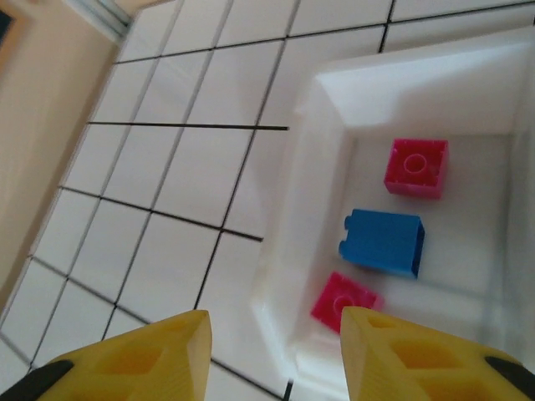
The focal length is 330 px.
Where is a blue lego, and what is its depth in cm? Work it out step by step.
Location: (383, 241)
Opposite edges: (377, 268), (386, 212)
Span in pixels = √((386 − 377)² + (268 − 212)²) = 57 px
True span ≈ 3.3 cm
Distance = focal length × true span ÷ span in pixels = 330 × 3.3 ÷ 57 = 19.1 cm
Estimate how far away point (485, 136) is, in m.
0.206
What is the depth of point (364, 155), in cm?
24.7
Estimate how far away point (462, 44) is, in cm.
15.7
